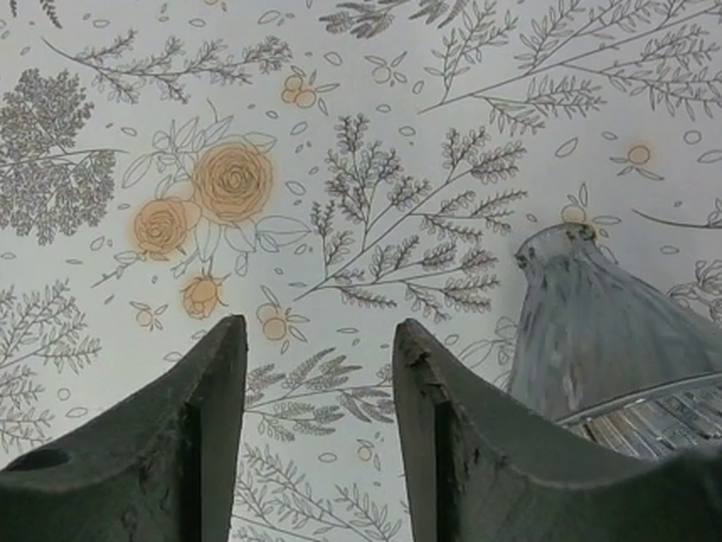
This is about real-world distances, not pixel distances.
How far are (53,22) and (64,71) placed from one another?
0.091 feet

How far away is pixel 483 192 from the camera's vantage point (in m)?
0.29

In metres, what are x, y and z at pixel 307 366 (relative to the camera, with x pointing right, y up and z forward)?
(-0.024, -0.042, 0.296)

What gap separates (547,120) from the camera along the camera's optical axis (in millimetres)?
289

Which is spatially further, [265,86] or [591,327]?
[265,86]

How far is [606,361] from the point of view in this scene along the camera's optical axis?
9.10 inches

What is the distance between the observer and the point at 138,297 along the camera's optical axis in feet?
1.01

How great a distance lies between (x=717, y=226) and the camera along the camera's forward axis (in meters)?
0.28

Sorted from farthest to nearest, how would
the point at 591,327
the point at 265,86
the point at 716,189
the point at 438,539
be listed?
the point at 265,86 → the point at 716,189 → the point at 591,327 → the point at 438,539

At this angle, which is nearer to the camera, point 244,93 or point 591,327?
point 591,327

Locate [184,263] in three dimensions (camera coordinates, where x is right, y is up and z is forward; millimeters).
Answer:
(-83, 4, 307)

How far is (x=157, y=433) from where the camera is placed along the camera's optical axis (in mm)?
83

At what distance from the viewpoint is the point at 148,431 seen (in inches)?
3.32

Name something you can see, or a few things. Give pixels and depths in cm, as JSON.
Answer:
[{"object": "dripper", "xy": [650, 347], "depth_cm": 22.9}]

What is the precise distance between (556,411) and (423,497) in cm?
14.0

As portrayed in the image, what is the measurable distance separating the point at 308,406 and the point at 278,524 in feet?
0.18

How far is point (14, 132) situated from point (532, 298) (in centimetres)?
26.5

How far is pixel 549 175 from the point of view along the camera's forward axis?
0.942 feet
